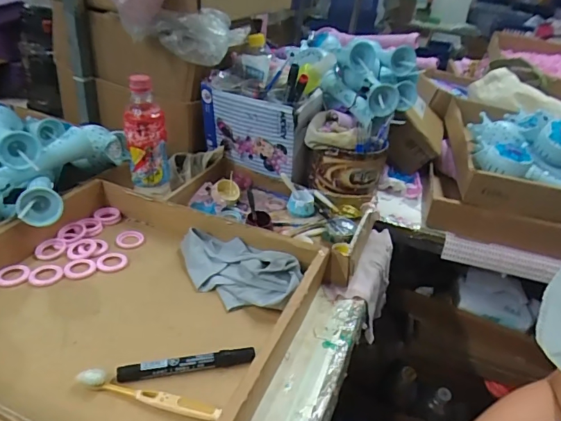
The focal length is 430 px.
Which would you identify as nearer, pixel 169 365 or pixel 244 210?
pixel 169 365

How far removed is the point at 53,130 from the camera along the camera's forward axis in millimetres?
696

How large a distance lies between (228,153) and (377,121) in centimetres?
26.7

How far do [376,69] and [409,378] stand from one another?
2.155 feet

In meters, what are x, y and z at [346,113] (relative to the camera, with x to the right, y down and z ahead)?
(0.110, -0.163, 0.720)

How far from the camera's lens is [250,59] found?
0.745 m

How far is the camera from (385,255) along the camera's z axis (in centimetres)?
66.5

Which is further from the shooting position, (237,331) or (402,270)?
(402,270)

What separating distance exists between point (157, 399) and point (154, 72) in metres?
0.516

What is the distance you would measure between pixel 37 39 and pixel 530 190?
0.972 metres

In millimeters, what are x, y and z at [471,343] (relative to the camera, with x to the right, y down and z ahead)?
(388, 271, 871)

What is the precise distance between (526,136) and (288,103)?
445mm

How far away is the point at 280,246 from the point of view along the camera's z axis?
571 mm

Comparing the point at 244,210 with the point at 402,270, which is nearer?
the point at 244,210

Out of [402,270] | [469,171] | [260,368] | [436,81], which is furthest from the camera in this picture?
[436,81]

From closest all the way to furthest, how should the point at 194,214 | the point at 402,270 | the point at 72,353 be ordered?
the point at 72,353 → the point at 194,214 → the point at 402,270

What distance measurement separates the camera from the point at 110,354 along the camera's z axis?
0.433 m

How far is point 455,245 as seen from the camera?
0.712m

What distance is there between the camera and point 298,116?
0.681m

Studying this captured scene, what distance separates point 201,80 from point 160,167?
17.0 centimetres

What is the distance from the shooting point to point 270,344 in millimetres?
407

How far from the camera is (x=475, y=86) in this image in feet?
3.438

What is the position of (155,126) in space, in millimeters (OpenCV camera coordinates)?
(-181, -122, 621)
